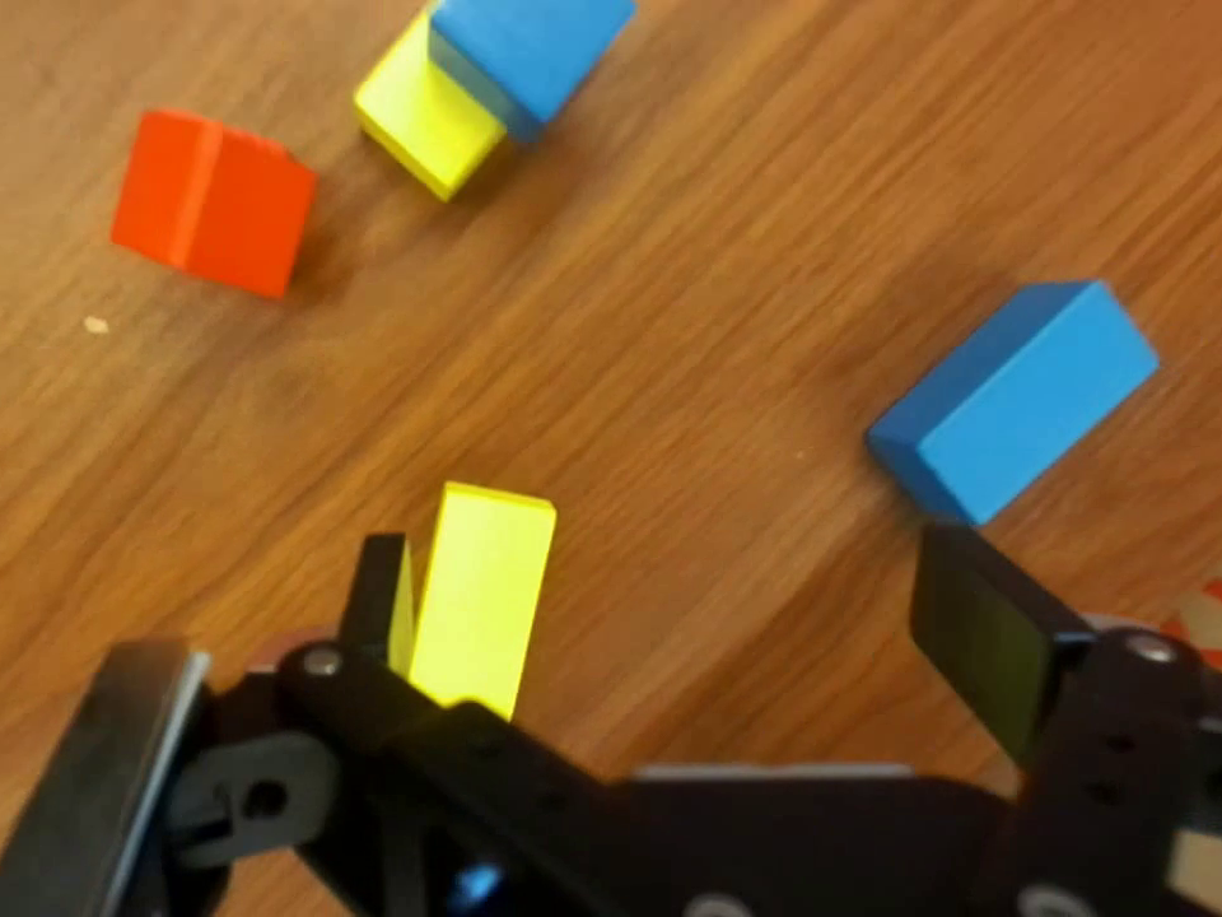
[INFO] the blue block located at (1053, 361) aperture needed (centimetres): 4
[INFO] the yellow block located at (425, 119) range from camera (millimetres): 203
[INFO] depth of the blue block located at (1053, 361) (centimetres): 23
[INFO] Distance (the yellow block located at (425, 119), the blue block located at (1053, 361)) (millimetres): 159
